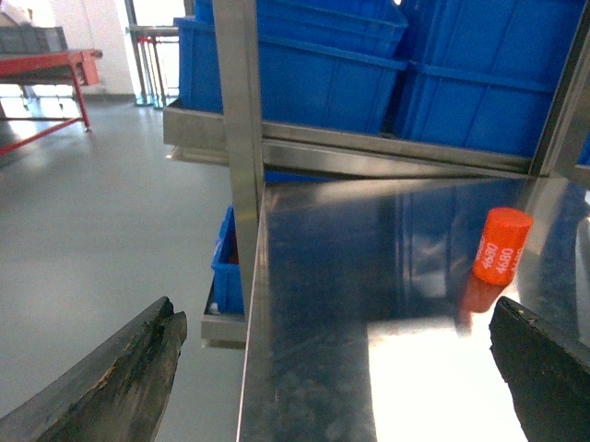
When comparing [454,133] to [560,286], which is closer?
[560,286]

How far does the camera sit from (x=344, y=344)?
36.5 centimetres

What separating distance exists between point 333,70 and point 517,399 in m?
0.77

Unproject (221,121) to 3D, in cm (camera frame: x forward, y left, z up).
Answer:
(70.4, 15.2, 20.7)

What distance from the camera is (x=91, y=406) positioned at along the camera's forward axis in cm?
6.4

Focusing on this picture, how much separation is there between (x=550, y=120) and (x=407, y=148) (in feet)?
0.91

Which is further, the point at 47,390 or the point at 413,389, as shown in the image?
the point at 413,389

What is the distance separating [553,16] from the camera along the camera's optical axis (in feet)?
2.24

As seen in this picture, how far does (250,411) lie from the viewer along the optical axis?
0.983 ft

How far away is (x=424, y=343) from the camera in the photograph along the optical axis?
0.37 m

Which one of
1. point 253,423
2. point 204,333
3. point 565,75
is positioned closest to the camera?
point 253,423

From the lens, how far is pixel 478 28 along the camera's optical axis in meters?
0.69

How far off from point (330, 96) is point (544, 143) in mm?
443

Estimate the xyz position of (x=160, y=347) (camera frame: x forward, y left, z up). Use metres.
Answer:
(0.088, 0.033, -0.028)

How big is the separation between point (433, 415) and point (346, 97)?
660 millimetres

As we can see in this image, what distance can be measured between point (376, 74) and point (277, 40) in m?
0.21

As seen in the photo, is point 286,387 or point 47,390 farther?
point 286,387

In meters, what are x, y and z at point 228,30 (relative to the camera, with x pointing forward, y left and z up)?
(0.588, 0.117, 0.318)

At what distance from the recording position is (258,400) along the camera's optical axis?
0.31m

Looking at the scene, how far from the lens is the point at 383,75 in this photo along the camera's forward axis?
0.77 m

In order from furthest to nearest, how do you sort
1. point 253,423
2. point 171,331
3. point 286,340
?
point 286,340 > point 253,423 > point 171,331

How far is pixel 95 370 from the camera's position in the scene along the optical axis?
7.0 centimetres

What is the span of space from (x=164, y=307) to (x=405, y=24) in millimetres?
786
